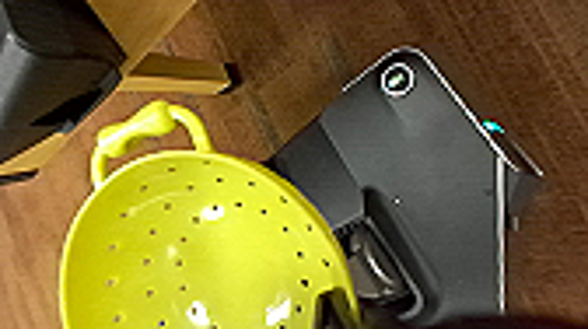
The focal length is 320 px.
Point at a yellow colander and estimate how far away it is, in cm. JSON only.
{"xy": [201, 250], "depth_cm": 16.8}
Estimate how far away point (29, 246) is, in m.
2.140
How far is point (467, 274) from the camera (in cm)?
51.1
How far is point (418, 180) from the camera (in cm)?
54.4
